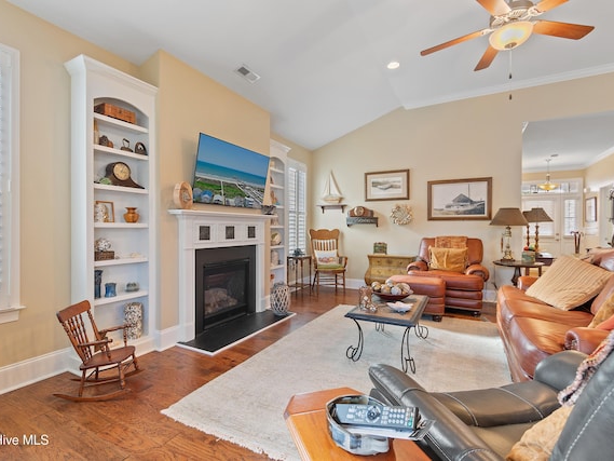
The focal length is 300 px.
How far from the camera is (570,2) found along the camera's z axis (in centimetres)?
319

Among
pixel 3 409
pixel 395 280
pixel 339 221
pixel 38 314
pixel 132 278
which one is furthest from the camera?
pixel 339 221

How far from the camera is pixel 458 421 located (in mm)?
1008

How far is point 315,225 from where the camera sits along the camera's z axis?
679 cm

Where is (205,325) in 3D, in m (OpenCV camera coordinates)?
(-1.21, 1.13, 3.57)

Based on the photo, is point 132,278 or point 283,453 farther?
point 132,278

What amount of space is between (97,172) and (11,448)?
2.17 m

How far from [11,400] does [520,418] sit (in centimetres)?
318

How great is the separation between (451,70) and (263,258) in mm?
3896

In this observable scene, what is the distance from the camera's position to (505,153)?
5100 mm

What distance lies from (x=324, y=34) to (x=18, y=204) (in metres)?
3.37

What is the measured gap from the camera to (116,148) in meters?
2.98

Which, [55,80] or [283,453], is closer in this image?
[283,453]

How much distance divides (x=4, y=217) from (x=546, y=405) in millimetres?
3585

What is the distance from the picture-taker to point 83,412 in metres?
1.99

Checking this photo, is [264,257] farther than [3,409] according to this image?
Yes

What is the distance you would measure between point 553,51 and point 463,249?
2.84 metres

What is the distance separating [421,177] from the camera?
225 inches

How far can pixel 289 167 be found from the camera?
595cm

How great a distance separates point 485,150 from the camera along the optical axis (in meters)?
5.23

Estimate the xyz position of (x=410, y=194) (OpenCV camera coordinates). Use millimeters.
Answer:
(1936, -670, 5808)

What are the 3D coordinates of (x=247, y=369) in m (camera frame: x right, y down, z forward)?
(-0.52, 1.21, 2.63)

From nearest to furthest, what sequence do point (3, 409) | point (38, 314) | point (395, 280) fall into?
point (3, 409) < point (38, 314) < point (395, 280)
